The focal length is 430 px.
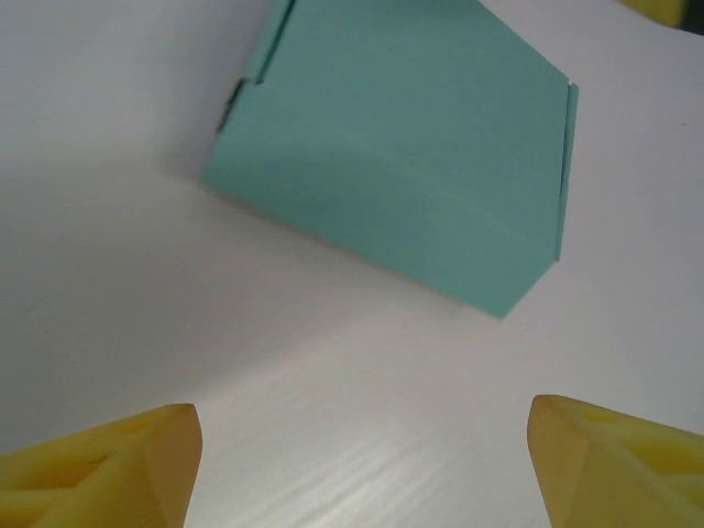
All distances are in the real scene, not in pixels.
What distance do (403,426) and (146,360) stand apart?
11.0cm

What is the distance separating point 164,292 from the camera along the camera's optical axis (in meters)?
0.149

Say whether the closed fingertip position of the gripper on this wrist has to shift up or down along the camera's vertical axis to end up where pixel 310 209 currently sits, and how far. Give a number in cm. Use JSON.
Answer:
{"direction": "up", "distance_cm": 5.4}

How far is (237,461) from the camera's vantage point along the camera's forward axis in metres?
0.151

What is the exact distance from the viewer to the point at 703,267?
0.369 meters

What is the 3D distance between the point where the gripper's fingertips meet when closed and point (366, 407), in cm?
9.3

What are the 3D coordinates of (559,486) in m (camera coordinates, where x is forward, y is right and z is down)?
(0.080, 0.040, 0.042)

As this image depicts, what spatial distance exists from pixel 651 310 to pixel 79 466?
36.3 cm

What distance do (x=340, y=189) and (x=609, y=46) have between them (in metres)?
0.340

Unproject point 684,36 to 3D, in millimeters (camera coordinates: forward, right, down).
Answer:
(451, 354, -239)

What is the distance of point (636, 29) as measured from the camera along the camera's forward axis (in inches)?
15.35

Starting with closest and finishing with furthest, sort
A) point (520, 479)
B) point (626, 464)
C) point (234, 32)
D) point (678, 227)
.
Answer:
point (626, 464)
point (234, 32)
point (520, 479)
point (678, 227)

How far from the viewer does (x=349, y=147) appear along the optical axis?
5.72 inches

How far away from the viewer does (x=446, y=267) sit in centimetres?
17.9

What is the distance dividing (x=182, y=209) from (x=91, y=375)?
0.206ft

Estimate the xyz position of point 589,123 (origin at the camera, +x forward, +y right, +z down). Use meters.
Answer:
(0.317, 0.179, -0.104)

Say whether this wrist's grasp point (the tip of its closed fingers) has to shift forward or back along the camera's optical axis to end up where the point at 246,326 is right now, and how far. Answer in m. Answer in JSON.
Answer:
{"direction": "forward", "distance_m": 0.069}

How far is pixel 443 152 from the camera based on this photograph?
0.537ft

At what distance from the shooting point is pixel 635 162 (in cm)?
34.4

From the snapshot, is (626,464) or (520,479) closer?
(626,464)

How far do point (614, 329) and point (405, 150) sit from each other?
22.2 cm

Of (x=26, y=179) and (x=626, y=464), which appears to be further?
(x=26, y=179)

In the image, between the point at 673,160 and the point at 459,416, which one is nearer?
the point at 459,416

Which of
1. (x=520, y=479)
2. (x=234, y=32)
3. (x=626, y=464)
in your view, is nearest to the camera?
(x=626, y=464)

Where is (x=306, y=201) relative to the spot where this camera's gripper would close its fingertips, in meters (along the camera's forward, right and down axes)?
(0.061, -0.017, -0.057)

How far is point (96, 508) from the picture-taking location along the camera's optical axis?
6.0 centimetres

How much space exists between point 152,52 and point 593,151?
295mm
